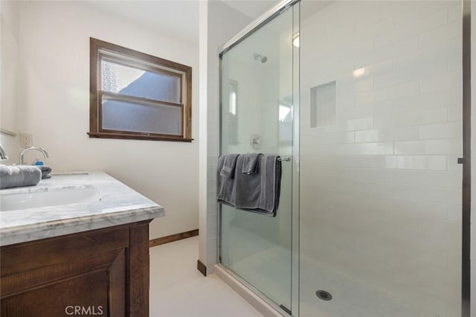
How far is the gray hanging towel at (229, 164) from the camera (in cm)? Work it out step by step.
Opposite edges: (232, 154), (225, 177)
Physical span ≈ 18.6 cm
Span in pixels = √((232 − 225)² + (177 − 154)²) = 24 px
Focal length ≈ 200 px
Depth = focal length × physical span ÷ span in pixels = 200 × 18.6 ÷ 24 = 155.0 cm
